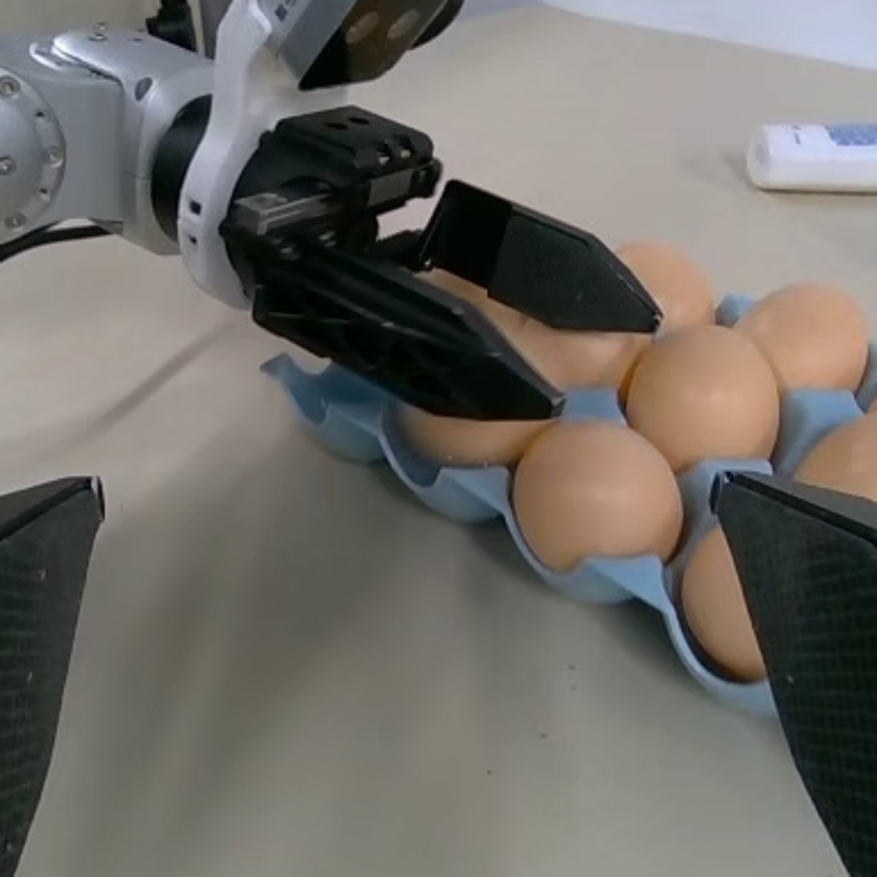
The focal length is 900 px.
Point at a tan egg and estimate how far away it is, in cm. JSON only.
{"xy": [593, 493], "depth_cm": 22.0}
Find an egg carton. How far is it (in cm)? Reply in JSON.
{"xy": [345, 411], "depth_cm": 27.3}
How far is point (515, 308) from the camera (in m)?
0.28
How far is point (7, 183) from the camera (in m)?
0.25
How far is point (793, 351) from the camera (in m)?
0.28
